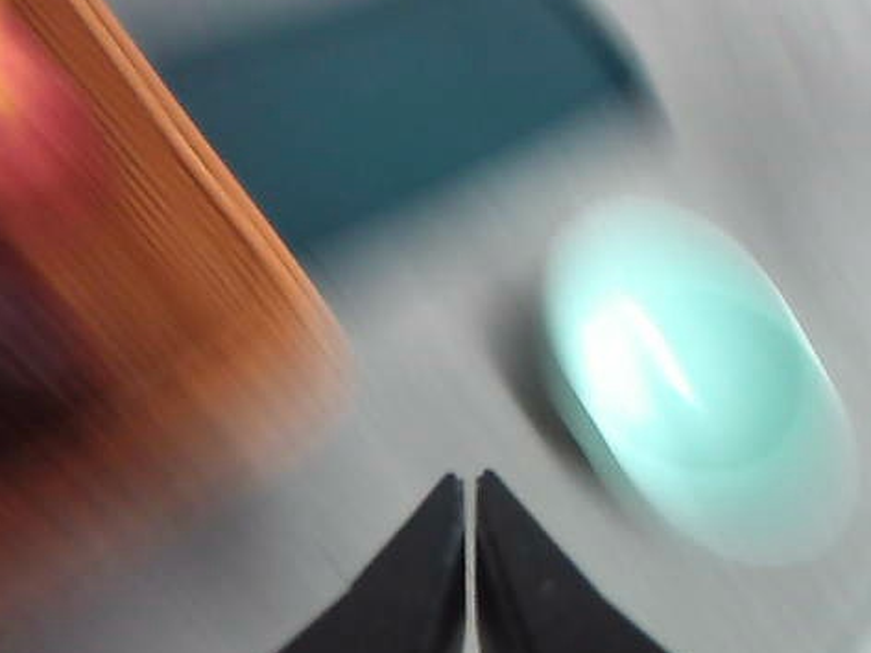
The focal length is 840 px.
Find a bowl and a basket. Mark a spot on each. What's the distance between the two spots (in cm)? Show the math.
Bowl: at (698, 388), depth ≈ 42.2 cm
Basket: at (220, 316), depth ≈ 34.3 cm
Difference in the image plane ≈ 22.0 cm
Depth difference = 42.2 − 34.3 = 7.9 cm
Total distance = √(difference in the image plane² + depth difference²) = √(22.0² + 7.9²) = 23.4 cm
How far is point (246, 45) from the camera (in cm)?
46.7
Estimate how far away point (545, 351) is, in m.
0.42
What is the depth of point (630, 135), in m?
0.52
